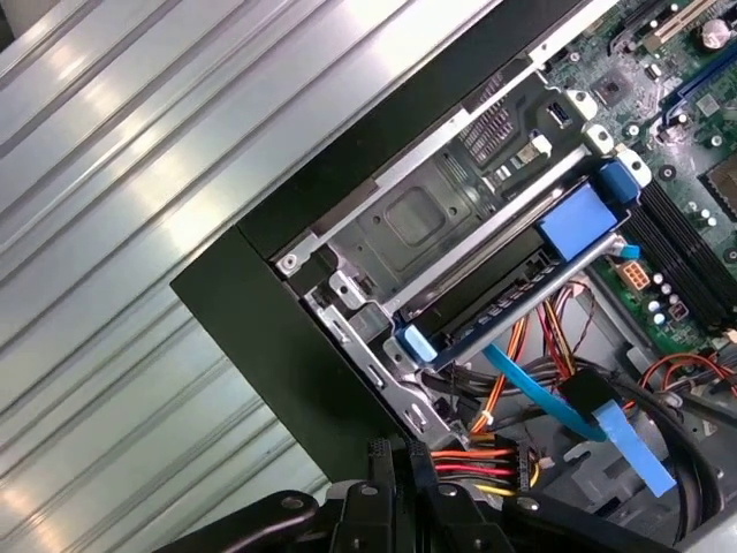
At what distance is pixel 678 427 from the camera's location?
25.7 cm

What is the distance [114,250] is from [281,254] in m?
0.247

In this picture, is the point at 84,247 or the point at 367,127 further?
the point at 84,247

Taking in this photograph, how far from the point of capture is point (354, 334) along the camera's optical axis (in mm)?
182

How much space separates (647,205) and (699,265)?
0.056 metres

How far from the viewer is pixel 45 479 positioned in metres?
0.369

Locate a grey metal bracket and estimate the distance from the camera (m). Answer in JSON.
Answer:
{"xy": [426, 219], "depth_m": 0.346}

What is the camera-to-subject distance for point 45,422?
1.205 feet

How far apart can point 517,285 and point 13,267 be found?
15.34 inches

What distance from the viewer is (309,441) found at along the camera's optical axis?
0.590 ft

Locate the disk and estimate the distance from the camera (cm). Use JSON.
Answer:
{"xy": [518, 298], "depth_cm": 19.8}

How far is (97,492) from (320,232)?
0.334 metres

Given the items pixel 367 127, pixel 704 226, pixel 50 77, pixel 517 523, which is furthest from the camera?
pixel 50 77

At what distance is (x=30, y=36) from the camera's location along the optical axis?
0.353 m

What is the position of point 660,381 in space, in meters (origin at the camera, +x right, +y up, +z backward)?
(0.214, -0.073, -0.331)

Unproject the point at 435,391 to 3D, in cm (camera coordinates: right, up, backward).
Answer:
(4.4, -7.1, -29.6)

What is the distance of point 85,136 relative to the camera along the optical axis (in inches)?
14.01

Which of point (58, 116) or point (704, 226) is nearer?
point (704, 226)

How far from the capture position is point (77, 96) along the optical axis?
1.162ft
